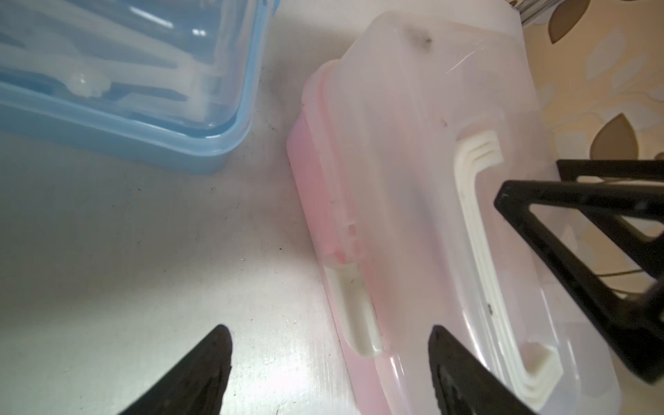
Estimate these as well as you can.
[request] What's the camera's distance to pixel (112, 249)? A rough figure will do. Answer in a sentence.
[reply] The camera sees pixel (112, 249) at a depth of 14 centimetres.
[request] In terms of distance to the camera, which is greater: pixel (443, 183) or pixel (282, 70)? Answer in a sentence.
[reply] Of pixel (443, 183) and pixel (282, 70), the one with the larger depth is pixel (282, 70).
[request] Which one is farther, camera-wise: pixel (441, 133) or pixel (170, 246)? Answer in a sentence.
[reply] Out of pixel (441, 133) and pixel (170, 246), the one further from the camera is pixel (170, 246).
